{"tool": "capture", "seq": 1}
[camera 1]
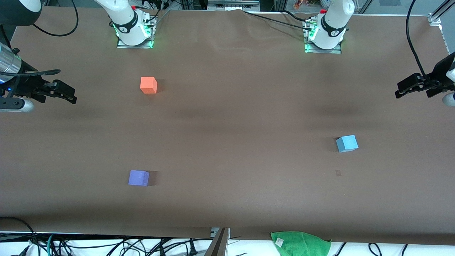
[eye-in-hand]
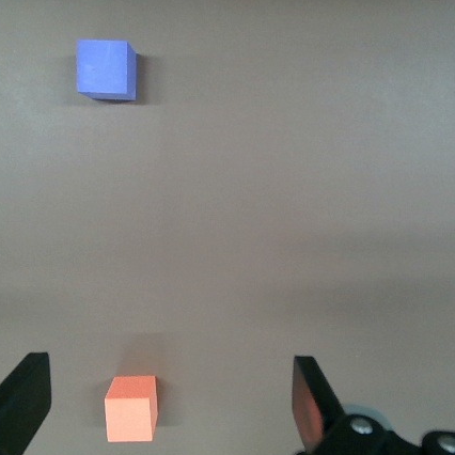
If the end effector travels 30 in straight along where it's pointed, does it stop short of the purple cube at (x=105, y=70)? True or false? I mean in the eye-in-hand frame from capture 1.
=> False.
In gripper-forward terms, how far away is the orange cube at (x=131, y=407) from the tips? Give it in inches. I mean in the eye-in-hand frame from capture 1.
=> 14.2 in.
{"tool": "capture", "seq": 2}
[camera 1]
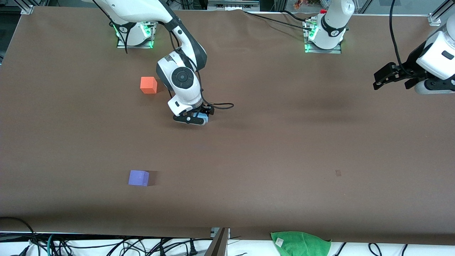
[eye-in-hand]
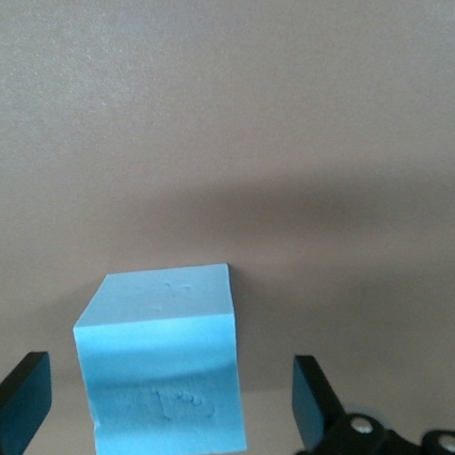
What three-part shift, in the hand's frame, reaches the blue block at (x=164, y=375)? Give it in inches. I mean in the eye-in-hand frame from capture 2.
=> Left 0.1 in, down 0.0 in, back 0.4 in.
